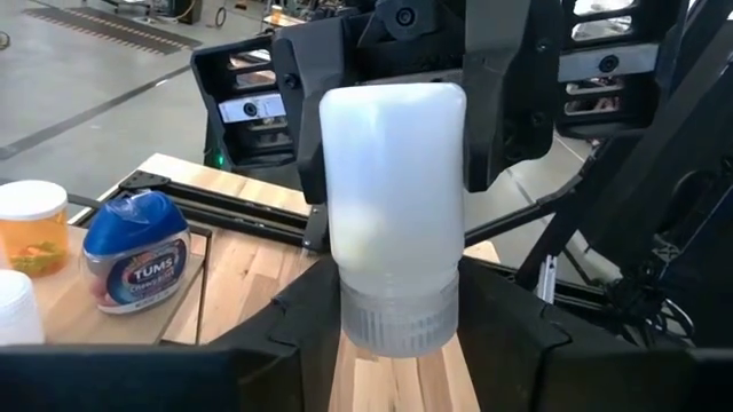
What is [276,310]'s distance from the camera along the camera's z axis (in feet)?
0.23

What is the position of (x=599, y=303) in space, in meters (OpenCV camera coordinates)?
(0.473, 0.194, 0.754)

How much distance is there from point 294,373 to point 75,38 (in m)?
4.90

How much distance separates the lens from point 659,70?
5.44 inches

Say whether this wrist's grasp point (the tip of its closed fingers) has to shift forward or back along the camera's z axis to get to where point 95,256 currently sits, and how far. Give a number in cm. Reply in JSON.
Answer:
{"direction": "forward", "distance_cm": 14.4}

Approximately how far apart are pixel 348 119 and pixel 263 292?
51.4 cm

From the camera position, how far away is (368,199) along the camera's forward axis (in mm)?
90

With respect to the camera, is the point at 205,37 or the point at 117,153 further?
the point at 205,37

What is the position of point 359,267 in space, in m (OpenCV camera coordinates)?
(-0.003, 0.015, 0.097)

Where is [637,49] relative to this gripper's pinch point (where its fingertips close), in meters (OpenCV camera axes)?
(0.092, -0.080, 0.030)

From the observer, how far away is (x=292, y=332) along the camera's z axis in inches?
2.50

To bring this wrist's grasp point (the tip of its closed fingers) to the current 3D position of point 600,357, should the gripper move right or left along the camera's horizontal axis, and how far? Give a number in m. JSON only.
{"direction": "right", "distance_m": 0.024}

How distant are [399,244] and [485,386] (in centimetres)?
4.0

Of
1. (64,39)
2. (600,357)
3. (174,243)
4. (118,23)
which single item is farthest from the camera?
(118,23)

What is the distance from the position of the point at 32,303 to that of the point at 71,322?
0.172ft

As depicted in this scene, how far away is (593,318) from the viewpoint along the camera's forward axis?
2.422 ft

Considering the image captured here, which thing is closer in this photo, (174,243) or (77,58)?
(174,243)

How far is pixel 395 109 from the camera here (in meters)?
0.08

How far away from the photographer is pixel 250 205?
27.16 inches

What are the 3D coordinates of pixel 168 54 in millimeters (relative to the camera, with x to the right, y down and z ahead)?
(-2218, -1718, 4080)

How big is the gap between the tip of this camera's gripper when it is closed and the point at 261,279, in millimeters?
502

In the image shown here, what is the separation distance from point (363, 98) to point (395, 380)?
480 mm

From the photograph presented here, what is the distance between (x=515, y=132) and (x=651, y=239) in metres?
0.70

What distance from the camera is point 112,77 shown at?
124.40 inches

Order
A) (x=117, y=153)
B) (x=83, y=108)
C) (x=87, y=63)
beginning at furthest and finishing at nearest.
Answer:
1. (x=87, y=63)
2. (x=83, y=108)
3. (x=117, y=153)

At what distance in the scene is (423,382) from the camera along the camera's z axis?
0.50m
